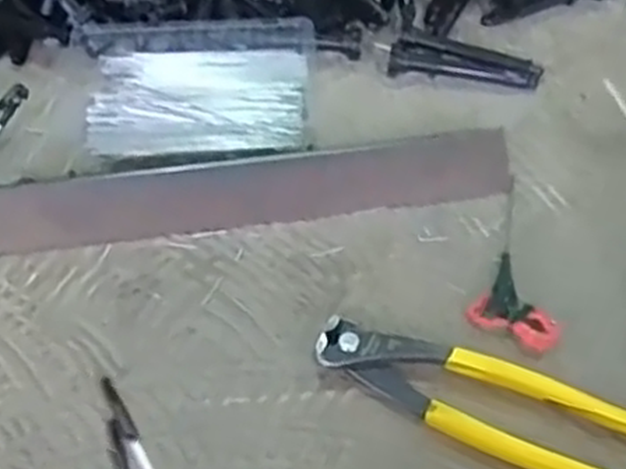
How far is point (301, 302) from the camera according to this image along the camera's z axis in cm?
44.3

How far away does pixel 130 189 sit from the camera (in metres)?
0.47

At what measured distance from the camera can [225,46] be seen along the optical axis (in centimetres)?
55.3

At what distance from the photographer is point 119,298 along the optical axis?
44.5cm

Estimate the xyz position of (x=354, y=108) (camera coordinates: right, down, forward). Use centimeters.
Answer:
(2.6, -7.8, 52.9)

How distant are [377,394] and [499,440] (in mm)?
60

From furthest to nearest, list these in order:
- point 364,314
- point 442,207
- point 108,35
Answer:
point 108,35 > point 442,207 > point 364,314

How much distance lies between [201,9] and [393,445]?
31.1 cm

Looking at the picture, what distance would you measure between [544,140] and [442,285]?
0.436 ft

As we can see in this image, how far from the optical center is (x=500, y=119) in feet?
1.75

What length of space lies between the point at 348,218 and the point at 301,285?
2.15 inches

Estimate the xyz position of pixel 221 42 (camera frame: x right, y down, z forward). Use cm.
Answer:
(-5.8, -12.2, 55.4)

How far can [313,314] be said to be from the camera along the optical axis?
1.439ft

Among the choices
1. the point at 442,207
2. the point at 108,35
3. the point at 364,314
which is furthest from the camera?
the point at 108,35

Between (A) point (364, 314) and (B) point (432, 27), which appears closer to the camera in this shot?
(A) point (364, 314)

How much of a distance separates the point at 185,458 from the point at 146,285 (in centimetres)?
10.2

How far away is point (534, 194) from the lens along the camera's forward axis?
1.615ft

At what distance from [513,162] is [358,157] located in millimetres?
98

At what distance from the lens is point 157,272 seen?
454mm

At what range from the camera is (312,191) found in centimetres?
48.2

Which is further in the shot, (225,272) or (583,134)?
(583,134)

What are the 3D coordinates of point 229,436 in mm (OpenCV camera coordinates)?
(-38, 94, 395)

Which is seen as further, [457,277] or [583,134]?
[583,134]
